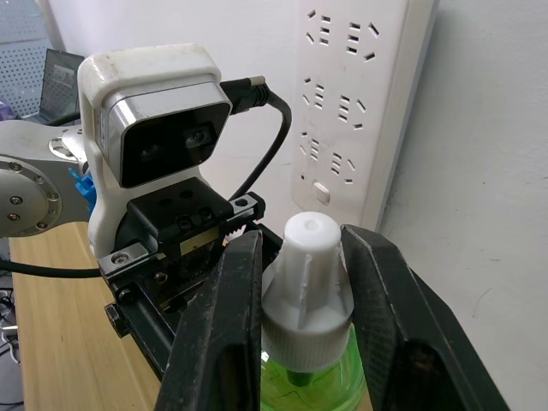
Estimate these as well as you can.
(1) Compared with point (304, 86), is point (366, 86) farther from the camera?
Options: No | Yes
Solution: No
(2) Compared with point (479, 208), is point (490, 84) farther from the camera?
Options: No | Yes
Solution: No
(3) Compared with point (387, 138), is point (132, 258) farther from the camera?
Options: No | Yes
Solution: No
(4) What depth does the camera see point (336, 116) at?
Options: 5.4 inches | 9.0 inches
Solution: 9.0 inches
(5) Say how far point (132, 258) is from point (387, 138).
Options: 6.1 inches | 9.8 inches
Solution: 6.1 inches
